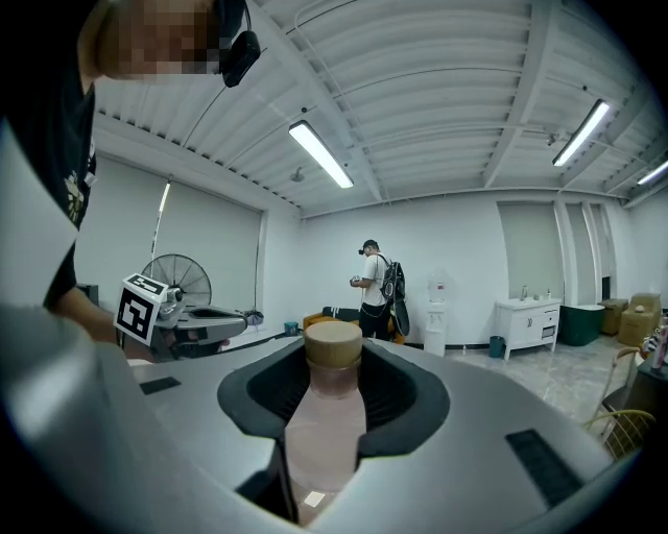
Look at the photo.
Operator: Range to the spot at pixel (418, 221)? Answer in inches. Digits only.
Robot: 106.1
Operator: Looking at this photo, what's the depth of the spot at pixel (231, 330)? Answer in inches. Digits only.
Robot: 8.2
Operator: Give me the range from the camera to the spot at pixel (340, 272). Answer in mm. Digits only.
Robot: 3336
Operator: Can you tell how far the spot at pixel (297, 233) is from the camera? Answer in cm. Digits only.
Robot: 382.5
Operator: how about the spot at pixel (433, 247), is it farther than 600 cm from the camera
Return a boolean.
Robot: False
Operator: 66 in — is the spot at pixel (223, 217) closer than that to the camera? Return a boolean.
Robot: False
